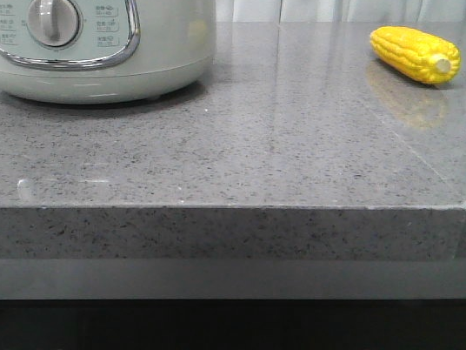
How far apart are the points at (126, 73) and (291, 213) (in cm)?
18.3
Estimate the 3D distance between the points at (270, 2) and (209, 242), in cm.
65.9
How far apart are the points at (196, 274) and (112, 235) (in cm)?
7.2
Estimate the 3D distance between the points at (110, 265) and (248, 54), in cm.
64.0
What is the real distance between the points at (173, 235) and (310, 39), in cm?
70.1
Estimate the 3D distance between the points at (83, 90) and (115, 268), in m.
0.147
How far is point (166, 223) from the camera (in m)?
0.255
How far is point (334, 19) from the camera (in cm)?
84.4
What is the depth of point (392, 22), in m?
0.831
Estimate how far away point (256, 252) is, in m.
0.262
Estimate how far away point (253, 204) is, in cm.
25.1
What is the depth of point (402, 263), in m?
0.291
